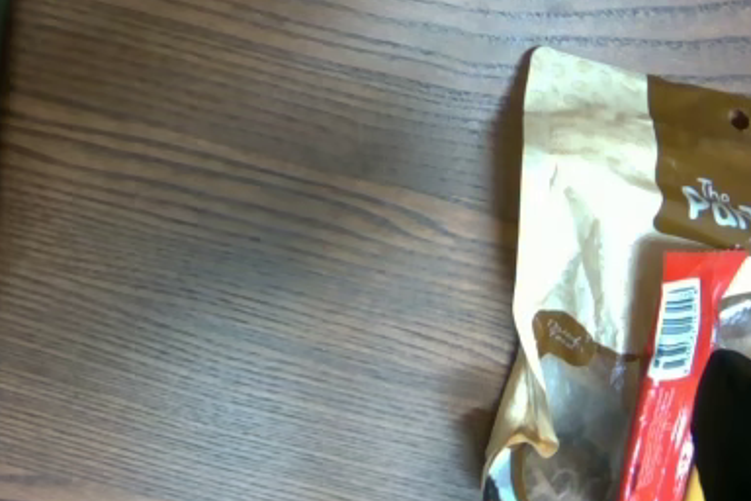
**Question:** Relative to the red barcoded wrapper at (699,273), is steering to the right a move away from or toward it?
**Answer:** toward

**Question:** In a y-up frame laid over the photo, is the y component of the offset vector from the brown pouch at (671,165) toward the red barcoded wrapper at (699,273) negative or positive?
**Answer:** negative

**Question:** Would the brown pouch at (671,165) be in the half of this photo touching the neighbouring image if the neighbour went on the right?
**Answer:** yes

